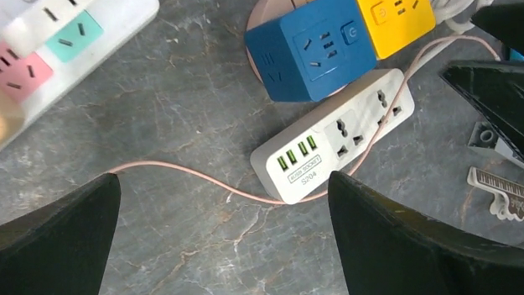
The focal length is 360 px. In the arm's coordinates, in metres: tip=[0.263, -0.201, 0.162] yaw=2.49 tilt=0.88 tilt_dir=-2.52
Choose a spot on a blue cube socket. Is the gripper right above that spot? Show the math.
Blue cube socket: pixel (311, 50)
Where the gripper would land: (161, 151)
Gap right in the picture ≈ 0.080 m
Gap up in the picture ≈ 0.068 m
Picture right, in the arm's axes = (cos(yaw), sin(yaw)) = (cos(2.49), sin(2.49)) = (-0.795, 0.606)
Picture up, in the arm's axes = (-sin(yaw), cos(yaw)) = (-0.606, -0.795)
Move = gap right · picture right + gap up · picture up = 0.080 · (-0.795, 0.606) + 0.068 · (-0.606, -0.795) = (-0.105, -0.006) m
Goal = tip + move = (0.263, -0.201) + (-0.105, -0.006) = (0.158, -0.207) m
Distance to move = √((-0.105)² + (-0.006)²) = 0.105 m
Lined up (within 0.02 m)? 0.105 ≥ 0.02, so no
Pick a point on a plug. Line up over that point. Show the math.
Plug: pixel (59, 7)
Where the gripper would land: (161, 151)
Gap right in the picture ≈ -0.065 m
Gap up in the picture ≈ 0.082 m
Picture right, in the arm's axes = (cos(yaw), sin(yaw)) = (cos(2.49), sin(2.49)) = (-0.795, 0.606)
Picture up, in the arm's axes = (-sin(yaw), cos(yaw)) = (-0.606, -0.795)
Move = gap right · picture right + gap up · picture up = -0.065 · (-0.795, 0.606) + 0.082 · (-0.606, -0.795) = (0.002, -0.105) m
Goal = tip + move = (0.263, -0.201) + (0.002, -0.105) = (0.265, -0.306) m
Distance to move = √(0.002² + (-0.105)²) = 0.105 m
Lined up already (within 0.02 m)? 0.105 ≥ 0.02, so no
